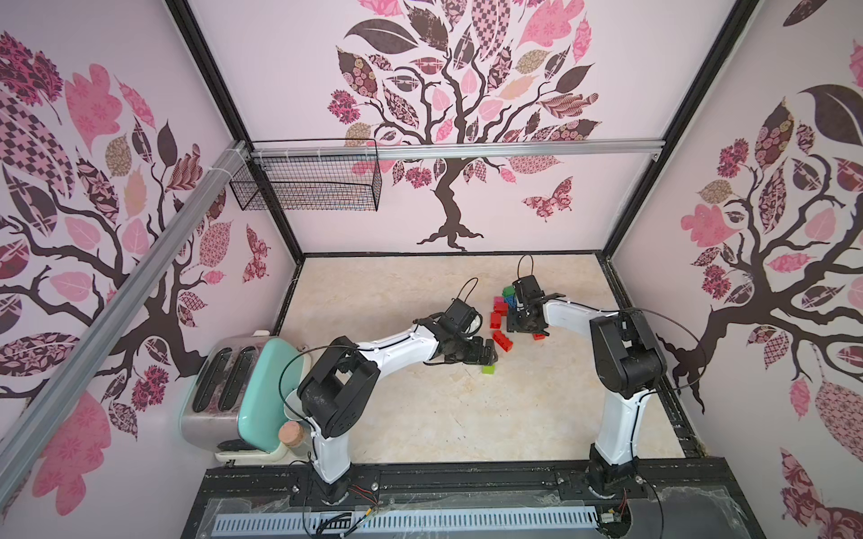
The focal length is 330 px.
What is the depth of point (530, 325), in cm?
86.6
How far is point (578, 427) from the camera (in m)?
0.84
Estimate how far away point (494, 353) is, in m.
0.84
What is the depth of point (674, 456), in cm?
80.0
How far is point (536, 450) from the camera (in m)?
0.81
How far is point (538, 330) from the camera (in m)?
0.93
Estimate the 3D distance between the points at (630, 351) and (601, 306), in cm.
59.6
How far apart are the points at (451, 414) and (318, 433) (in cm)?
41.4
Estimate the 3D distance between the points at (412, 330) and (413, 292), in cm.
50.5
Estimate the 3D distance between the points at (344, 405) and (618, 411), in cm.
47.2
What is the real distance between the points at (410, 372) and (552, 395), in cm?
40.1
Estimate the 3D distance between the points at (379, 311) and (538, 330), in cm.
50.7
